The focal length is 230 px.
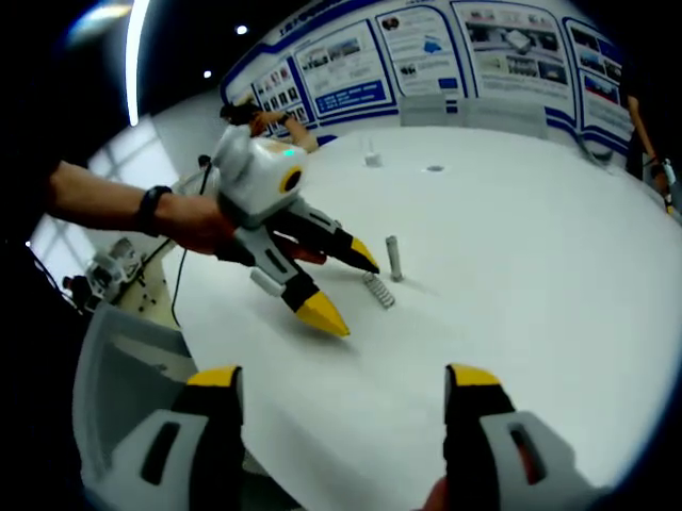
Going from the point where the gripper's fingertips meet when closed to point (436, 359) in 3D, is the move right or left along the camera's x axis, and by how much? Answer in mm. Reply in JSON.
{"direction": "right", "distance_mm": 77}

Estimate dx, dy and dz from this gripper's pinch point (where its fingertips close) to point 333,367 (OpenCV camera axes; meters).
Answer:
(-0.015, 0.037, 0.071)

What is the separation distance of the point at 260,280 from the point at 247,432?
0.155 meters

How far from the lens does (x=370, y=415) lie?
15.3cm

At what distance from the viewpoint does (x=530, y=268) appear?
201 millimetres

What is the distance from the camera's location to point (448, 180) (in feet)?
1.327

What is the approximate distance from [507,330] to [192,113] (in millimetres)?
5161

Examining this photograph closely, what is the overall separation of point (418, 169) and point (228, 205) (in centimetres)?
45.0

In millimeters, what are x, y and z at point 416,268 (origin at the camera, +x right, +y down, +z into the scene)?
(86, 5, 261)

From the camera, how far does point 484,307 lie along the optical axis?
19.3 cm

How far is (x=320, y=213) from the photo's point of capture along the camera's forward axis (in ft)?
0.794

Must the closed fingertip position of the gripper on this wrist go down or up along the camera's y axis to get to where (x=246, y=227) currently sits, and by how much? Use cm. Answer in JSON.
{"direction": "up", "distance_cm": 9.3}

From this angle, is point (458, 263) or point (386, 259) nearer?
point (458, 263)

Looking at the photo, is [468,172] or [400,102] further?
[400,102]

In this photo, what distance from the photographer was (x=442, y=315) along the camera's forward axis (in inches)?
8.03

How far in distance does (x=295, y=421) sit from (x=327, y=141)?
10.163 ft

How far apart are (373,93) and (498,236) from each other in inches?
93.30

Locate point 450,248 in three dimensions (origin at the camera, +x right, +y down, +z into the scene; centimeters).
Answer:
(13.7, -2.0, 26.7)

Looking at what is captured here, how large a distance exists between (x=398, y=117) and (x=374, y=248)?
2263 millimetres

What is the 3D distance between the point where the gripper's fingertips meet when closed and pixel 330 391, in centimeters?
7.7

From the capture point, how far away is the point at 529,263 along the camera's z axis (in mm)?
207

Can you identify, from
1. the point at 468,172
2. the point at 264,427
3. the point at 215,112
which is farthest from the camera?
the point at 215,112

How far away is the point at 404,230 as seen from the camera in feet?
1.052

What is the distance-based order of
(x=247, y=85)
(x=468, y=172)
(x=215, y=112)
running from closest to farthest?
(x=468, y=172) < (x=247, y=85) < (x=215, y=112)

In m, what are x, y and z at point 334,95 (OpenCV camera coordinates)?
(-0.121, -1.995, 2.091)

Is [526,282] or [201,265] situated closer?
[526,282]

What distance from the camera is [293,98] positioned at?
2413 mm
